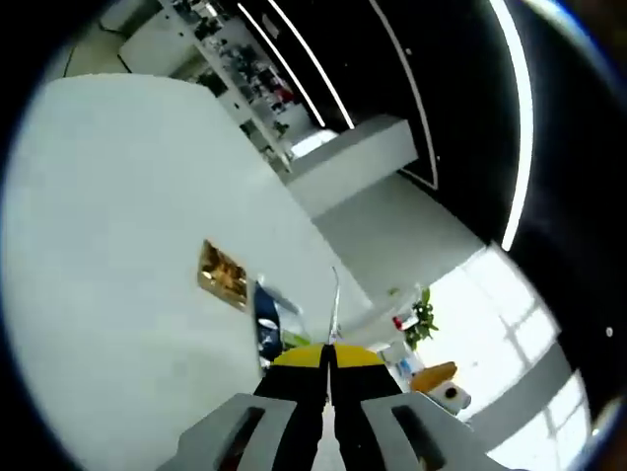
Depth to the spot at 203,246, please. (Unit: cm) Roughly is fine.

approx. 15 centimetres

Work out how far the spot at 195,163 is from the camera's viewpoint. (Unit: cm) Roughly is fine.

approx. 21 centimetres

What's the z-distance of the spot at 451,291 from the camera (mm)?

approx. 2184 millimetres

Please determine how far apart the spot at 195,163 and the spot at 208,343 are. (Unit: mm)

approx. 198 millimetres

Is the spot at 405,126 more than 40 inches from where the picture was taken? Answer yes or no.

yes

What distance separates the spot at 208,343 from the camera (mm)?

approx. 100 millimetres

